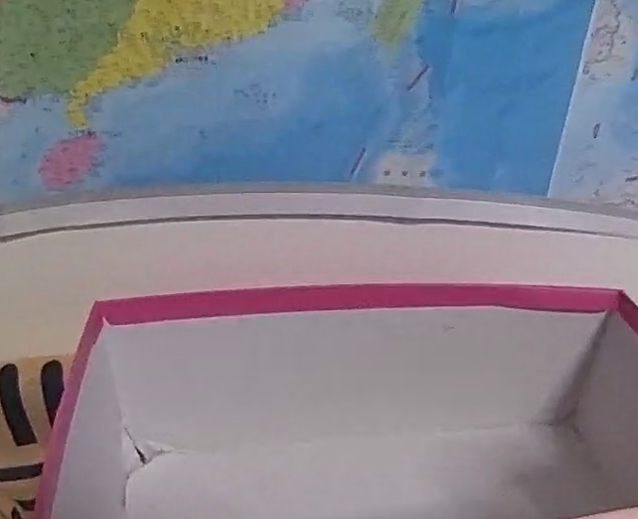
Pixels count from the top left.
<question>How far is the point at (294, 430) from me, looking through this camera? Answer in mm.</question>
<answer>344</answer>
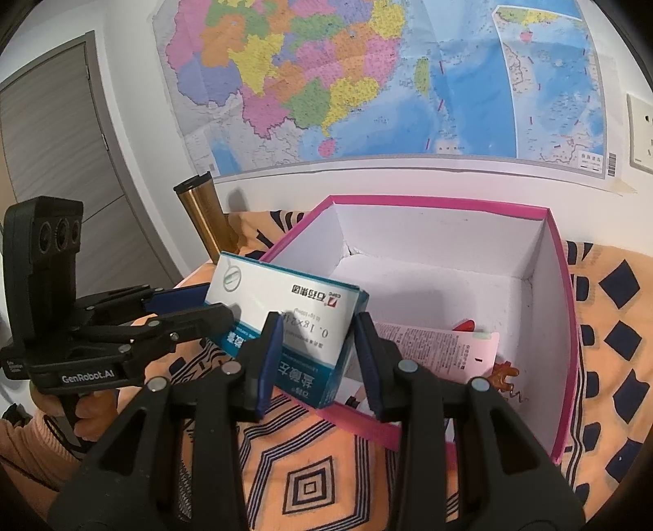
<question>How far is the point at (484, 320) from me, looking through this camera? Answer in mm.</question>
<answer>227</answer>
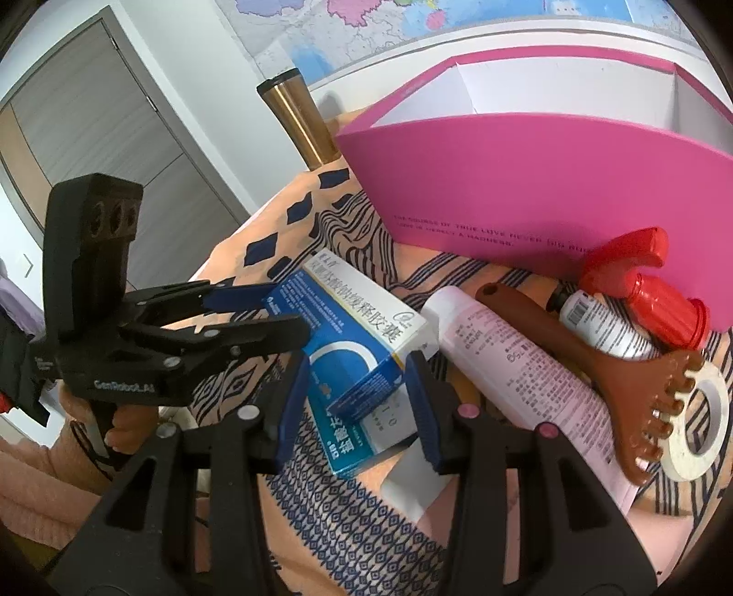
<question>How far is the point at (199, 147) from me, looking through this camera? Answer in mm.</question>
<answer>1103</answer>
